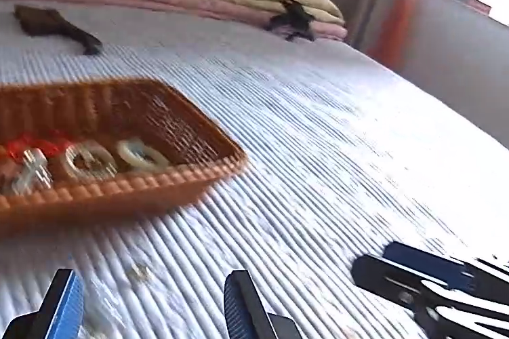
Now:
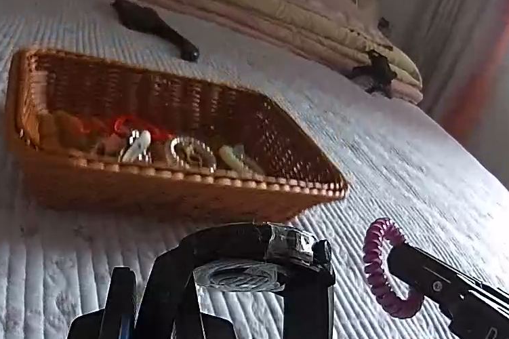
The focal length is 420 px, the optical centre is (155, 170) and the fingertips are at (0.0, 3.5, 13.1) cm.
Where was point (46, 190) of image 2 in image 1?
out of view
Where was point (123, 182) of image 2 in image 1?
[19, 212]
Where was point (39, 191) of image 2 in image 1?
out of view
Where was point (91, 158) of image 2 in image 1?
out of view
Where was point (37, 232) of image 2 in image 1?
out of view
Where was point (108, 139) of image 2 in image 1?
[7, 167]
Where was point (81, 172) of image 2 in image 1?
out of view
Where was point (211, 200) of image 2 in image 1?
[109, 205]
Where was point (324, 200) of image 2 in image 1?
[221, 177]
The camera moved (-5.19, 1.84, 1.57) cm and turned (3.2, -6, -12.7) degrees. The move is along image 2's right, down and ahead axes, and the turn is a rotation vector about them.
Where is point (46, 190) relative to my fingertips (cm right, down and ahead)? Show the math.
Match in image 1: out of view, so can't triangulate
Depth by eye ≈ 28.2 cm
Right of the camera ≈ -7.5 cm
Down from the camera ≈ 1.4 cm
From the fingertips = (right, down, depth) − fingertips = (-7.5, 1.4, 28.2) − (0.0, 3.5, 13.1) = (-7.5, -2.1, 15.1) cm
Would closing now pinch that exact spot? no
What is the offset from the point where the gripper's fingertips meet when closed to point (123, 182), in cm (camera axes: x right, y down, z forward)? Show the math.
Match in image 1: (19, 212)
Lens distortion: too large to triangulate
Depth by eye ≈ 27.0 cm
Right of the camera = (x − centre x) × depth / focal length = (123 − 155) × 27.0 / 420 = -2.1 cm
Down from the camera = (y − centre y) × depth / focal length = (182 − 170) × 27.0 / 420 = 0.8 cm
From the fingertips = (right, down, depth) − fingertips = (-2.1, 0.8, 27.0) − (0.0, 3.5, 13.1) = (-2.1, -2.7, 13.9) cm
Would closing now pinch that exact spot? no
